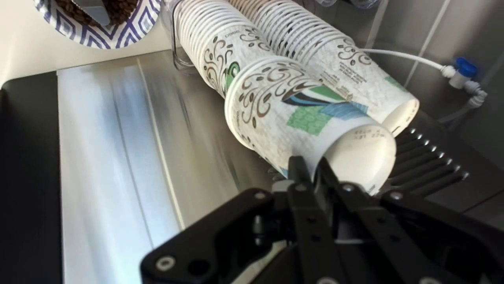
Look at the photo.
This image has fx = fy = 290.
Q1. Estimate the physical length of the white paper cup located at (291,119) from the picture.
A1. 0.135 meters.

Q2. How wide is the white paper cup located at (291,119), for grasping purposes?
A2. 0.062 meters.

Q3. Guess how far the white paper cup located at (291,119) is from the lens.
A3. 0.181 meters.

